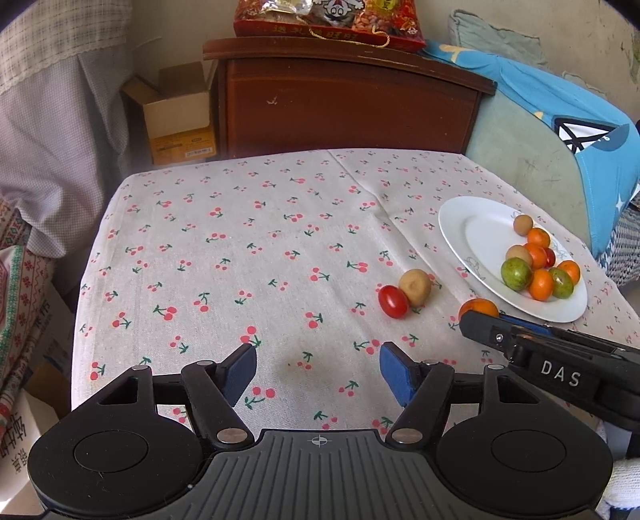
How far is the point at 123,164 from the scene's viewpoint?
0.397m

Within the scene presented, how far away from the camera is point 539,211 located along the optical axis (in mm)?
372

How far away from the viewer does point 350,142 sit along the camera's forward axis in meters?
0.433

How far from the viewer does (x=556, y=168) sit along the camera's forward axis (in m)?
0.329

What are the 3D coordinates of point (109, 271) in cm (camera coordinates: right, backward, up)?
(-17.8, -20.6, 0.4)

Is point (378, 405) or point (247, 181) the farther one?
point (247, 181)

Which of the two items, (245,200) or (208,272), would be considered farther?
(245,200)

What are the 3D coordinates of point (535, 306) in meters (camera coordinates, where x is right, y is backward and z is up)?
(0.193, -0.217, -0.027)

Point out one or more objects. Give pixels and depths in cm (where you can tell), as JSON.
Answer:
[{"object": "blue-covered seat", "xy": [560, 132]}, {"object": "tomato", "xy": [393, 301], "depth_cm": 20.5}, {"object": "red snack bag", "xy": [328, 20], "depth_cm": 42.3}, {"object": "cardboard box", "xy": [175, 116], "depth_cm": 42.3}, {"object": "brown wooden cabinet", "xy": [343, 100], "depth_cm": 38.1}]

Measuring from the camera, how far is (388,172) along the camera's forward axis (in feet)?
1.230

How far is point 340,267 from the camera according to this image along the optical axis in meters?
0.243

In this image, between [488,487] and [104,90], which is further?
[104,90]

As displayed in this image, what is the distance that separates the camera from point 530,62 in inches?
22.98

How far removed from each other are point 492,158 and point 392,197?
0.964ft

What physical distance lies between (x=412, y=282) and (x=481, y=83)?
0.439 meters

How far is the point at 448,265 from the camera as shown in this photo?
26.1 centimetres

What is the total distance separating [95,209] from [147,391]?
1.448 feet

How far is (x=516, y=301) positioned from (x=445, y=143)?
38.5cm
